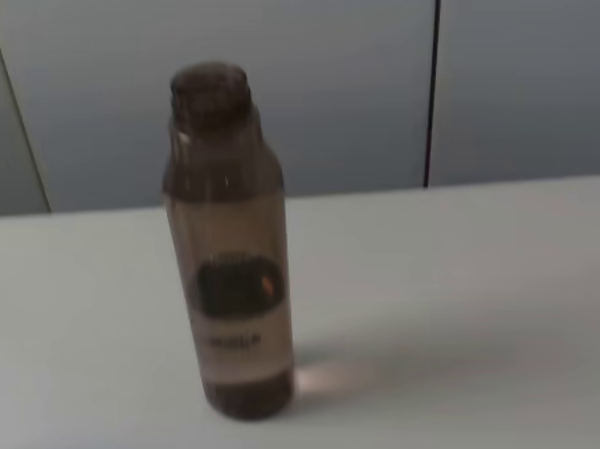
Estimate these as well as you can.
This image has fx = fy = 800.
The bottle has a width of 0.061 m.
